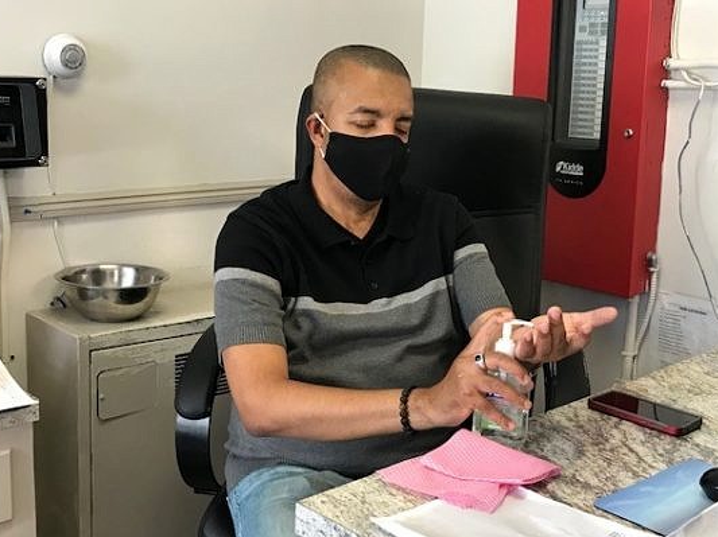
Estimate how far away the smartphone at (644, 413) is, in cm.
138.4
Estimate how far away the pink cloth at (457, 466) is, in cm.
114.9
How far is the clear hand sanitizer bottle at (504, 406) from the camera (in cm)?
127.4
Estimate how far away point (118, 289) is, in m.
2.205
